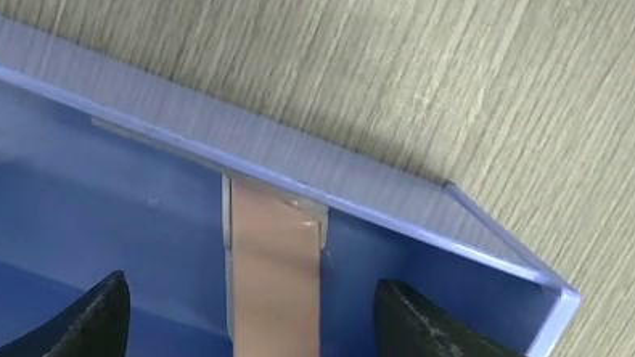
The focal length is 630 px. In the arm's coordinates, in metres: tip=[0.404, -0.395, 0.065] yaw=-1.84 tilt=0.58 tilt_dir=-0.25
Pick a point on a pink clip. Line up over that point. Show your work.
Pink clip: pixel (275, 325)
Going straight down, the gripper lands at: (259, 274)
Gap right in the picture ≈ 0.003 m
Gap up in the picture ≈ -0.013 m
Picture right, in the arm's axes = (cos(yaw), sin(yaw)) = (cos(-1.84), sin(-1.84)) = (-0.266, -0.964)
Picture up, in the arm's axes = (-sin(yaw), cos(yaw)) = (0.964, -0.266)
Move = gap right * picture right + gap up * picture up = 0.003 * (-0.266, -0.964) + (-0.013) * (0.964, -0.266) = (-0.013, 0.001) m
Goal = tip + move = (0.404, -0.395) + (-0.013, 0.001) = (0.391, -0.394) m
Length of the move = sqrt((-0.013)^2 + 0.001^2) = 0.013 m
Lined up already (within 0.02 m)? 0.013 < 0.02, so yes
